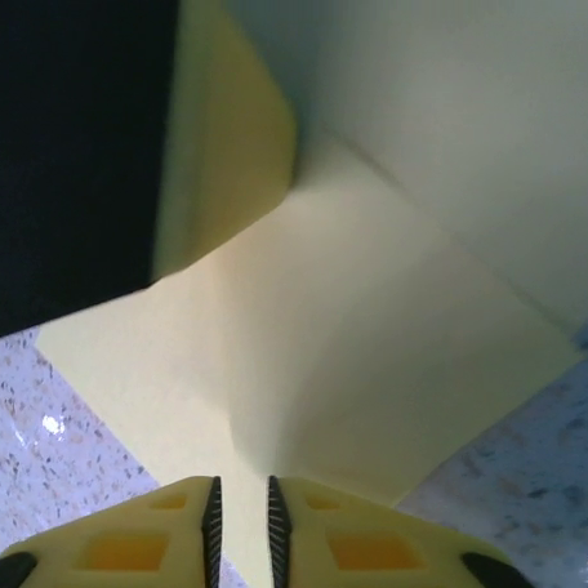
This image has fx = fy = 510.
[INFO] the paper at [337, 348] ahead of fingertips along the gripper's axis: 0.6 inches
[INFO] the paper at [337, 348] offset from gripper (L/R): right by 0.7 inches
